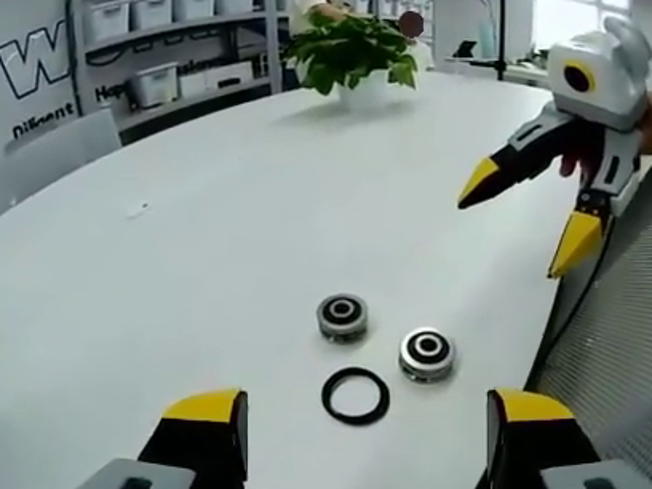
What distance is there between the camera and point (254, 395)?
232 millimetres

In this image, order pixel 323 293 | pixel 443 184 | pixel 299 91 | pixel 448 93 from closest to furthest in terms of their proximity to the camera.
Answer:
pixel 323 293, pixel 443 184, pixel 448 93, pixel 299 91

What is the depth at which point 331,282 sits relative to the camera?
0.328 metres

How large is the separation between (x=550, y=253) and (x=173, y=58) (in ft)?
9.188

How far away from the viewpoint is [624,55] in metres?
0.134

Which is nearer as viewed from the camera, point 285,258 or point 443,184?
point 285,258

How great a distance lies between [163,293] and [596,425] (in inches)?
16.16

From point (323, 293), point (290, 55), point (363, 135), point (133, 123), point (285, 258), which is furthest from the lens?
point (133, 123)

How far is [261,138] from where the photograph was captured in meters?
0.775

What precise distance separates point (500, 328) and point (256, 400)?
0.205 meters

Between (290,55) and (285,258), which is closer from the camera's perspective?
(285,258)

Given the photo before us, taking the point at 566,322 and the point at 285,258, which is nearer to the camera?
the point at 566,322

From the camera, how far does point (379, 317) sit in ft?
0.929

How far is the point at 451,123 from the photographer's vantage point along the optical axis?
757mm

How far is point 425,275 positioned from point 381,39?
722mm

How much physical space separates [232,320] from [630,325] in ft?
1.101

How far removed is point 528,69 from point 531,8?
1.963 m

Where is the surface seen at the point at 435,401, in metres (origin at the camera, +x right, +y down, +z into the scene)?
(0.073, 0.111, 0.210)

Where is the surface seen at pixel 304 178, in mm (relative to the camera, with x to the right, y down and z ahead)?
(-37, -107, 545)

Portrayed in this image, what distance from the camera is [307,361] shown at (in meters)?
0.253

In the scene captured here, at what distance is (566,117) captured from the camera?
21.0cm

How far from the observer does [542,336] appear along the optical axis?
0.237m

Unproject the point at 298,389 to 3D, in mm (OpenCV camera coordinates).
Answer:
(-23, 106, 234)
